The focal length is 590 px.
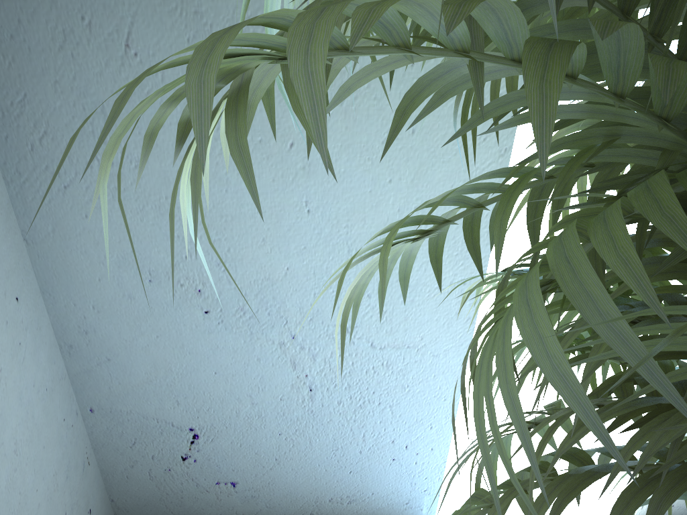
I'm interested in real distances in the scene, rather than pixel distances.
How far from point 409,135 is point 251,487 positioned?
1.33m

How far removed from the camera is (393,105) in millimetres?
1239

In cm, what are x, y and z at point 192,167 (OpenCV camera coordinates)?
(-7, -4, 26)

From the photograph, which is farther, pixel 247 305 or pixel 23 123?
pixel 247 305

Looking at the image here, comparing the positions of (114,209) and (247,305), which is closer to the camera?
(114,209)

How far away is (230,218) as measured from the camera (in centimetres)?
139

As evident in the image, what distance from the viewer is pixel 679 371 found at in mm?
222

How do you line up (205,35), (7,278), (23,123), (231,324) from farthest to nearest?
(231,324)
(7,278)
(23,123)
(205,35)

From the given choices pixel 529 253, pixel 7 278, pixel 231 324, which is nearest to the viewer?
pixel 529 253

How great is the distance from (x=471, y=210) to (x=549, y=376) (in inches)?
8.9

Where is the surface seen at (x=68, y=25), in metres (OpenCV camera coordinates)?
(-0.52, -0.44, 1.13)

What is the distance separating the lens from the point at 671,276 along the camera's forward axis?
359 mm

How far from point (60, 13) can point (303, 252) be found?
705 millimetres

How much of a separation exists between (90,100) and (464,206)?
1.04 m

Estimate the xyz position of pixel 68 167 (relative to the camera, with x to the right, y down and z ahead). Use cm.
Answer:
(-60, -20, 130)

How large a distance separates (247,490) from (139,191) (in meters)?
1.14

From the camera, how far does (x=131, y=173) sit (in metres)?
1.31

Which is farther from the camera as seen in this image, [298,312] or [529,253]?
[298,312]

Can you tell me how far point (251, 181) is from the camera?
249mm

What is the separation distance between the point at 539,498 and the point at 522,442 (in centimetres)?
23

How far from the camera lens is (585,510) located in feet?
7.29

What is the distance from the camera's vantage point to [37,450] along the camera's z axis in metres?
1.49

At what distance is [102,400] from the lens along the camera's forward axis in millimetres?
1726
